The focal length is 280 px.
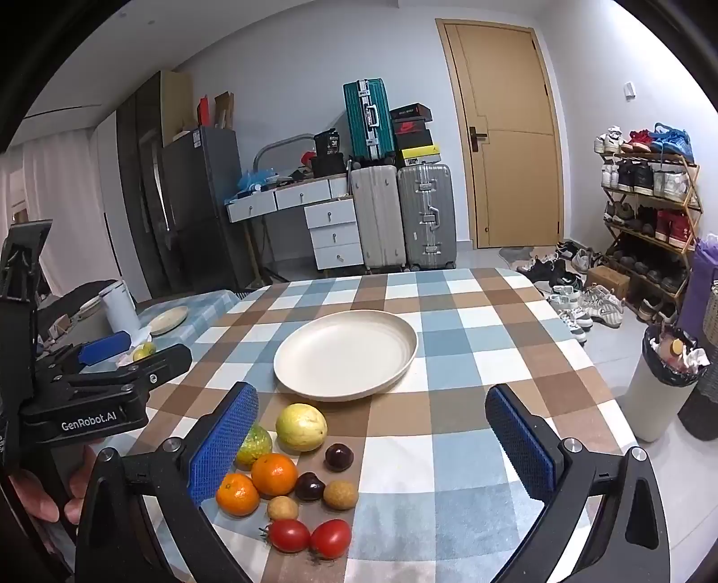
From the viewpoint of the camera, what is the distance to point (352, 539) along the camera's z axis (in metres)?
0.161

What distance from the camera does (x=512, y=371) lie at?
0.996ft

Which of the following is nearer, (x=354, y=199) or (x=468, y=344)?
(x=468, y=344)

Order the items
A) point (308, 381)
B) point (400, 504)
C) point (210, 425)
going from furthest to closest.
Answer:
point (308, 381), point (400, 504), point (210, 425)

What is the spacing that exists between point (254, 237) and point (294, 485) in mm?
2319

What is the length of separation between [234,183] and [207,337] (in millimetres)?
2033

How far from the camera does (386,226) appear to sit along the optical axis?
1.775 m

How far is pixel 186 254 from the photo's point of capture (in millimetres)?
1985

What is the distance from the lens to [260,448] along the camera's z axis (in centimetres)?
21.9

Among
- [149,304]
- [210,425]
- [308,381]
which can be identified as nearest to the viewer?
[210,425]

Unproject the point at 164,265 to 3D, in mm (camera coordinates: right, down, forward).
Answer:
(-2048, -449, 2130)

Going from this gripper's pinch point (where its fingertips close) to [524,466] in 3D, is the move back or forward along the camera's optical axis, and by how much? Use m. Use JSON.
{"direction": "back", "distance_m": 0.061}

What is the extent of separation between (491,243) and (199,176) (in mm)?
2514

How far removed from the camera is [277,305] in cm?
59.9

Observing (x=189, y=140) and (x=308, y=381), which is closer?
(x=308, y=381)

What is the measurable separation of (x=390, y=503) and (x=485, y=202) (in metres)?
2.354

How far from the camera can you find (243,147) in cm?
198.5

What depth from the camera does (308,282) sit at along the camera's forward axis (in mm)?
706

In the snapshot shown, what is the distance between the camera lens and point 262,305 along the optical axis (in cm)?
61.4

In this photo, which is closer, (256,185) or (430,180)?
(430,180)

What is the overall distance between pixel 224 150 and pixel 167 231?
0.910 metres

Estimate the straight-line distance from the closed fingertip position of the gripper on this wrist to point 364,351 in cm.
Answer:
26.0

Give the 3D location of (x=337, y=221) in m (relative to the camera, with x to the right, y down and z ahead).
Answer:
(-0.234, -0.607, 1.797)

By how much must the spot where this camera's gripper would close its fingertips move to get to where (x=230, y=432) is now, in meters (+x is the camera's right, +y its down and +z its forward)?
(-0.049, 0.005, -0.050)

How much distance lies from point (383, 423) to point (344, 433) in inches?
1.68

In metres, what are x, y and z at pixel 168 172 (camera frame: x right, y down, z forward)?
(-1.713, -1.165, 1.635)

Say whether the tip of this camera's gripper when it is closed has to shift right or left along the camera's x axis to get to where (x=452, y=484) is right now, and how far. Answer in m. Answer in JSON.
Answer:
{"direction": "right", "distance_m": 0.068}
